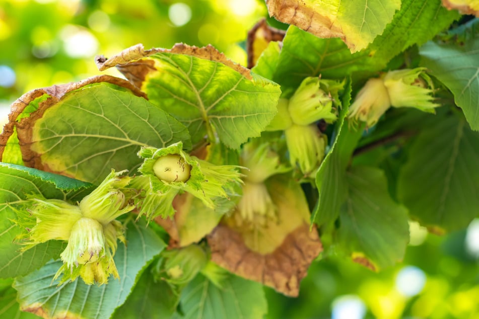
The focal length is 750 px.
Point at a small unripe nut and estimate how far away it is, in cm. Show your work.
Location: (172, 168)
Edges: (153, 165), (189, 171)
Size in pixels = √((189 - 153)² + (171 - 165)²) = 36 px
Physical size ≈ 1.6 cm
Depth = focal length · physical size / size in pixels = 750 · 1.6 / 36 = 33.3 cm
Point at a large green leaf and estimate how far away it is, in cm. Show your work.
Location: (97, 133)
Edges: (22, 140), (181, 124)
Size in pixels = √((181 - 22)² + (140 - 124)²) = 160 px
Physical size ≈ 7.5 cm
Depth = focal length · physical size / size in pixels = 750 · 7.5 / 160 = 35.2 cm
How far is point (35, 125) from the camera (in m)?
0.34
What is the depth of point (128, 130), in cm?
35.8
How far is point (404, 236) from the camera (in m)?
0.44
